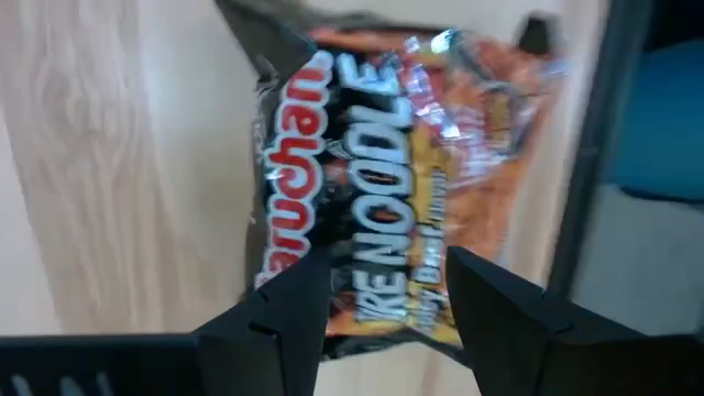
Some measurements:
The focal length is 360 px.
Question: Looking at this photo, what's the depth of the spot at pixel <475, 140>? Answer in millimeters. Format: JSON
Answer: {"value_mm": 110}

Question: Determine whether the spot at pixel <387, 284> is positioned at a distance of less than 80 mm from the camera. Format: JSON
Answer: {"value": false}

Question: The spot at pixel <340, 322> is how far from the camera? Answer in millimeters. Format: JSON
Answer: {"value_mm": 121}

